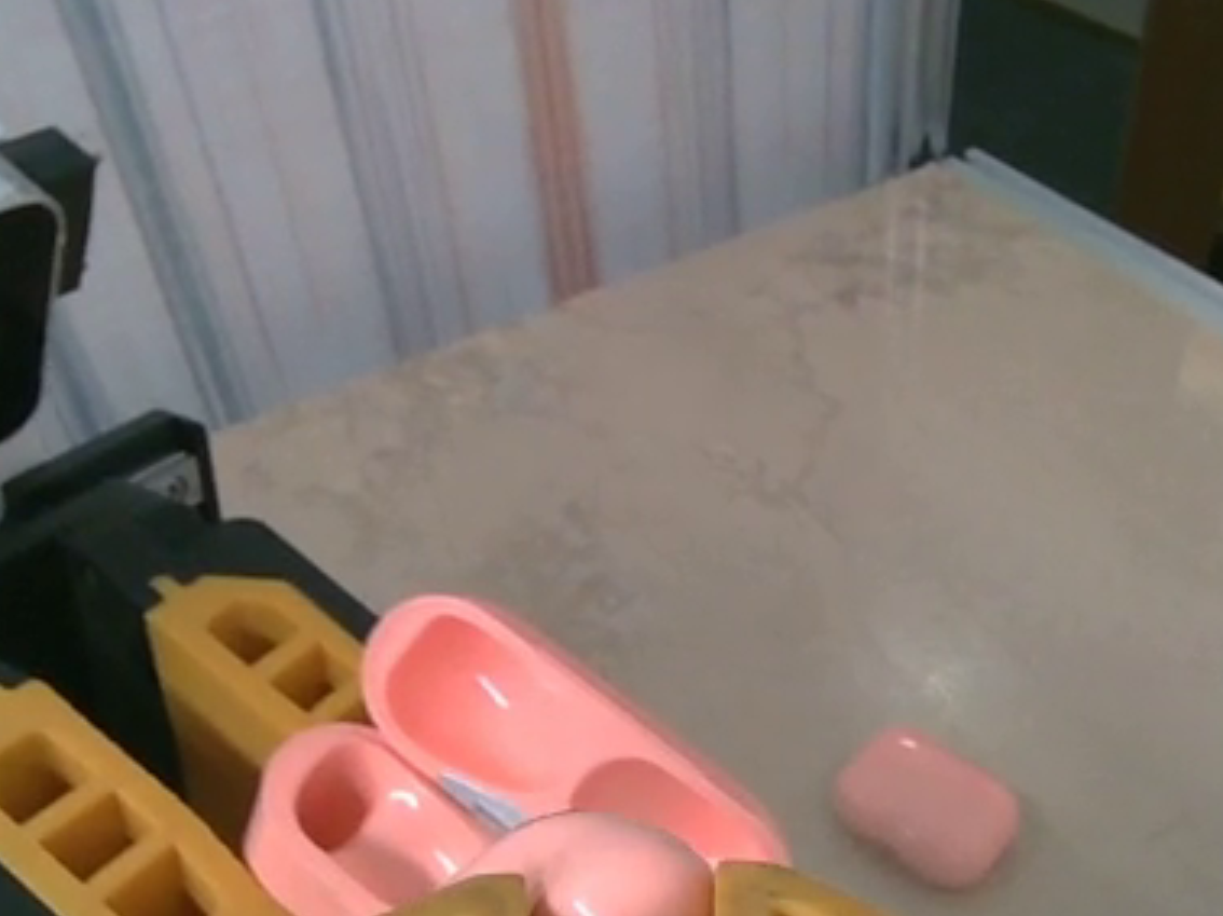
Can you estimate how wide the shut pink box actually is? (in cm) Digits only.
5.9
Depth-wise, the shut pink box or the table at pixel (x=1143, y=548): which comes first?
shut pink box
